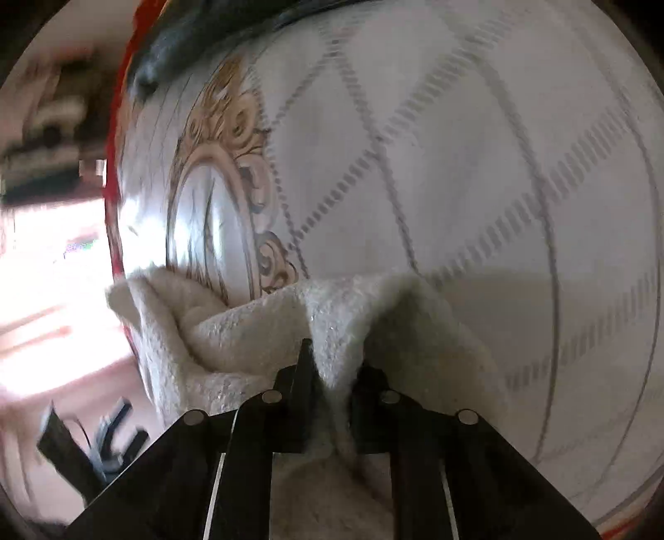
Is the spot at pixel (416, 485) less than 10 centimetres out from the lens? (yes/no)
Yes.
I'm wondering how far the spot at pixel (416, 485) is from the spot at pixel (150, 467).
roughly 7.1 centimetres
What's the camera's distance to the spot at pixel (150, 467)?
Maybe 4.4 centimetres.
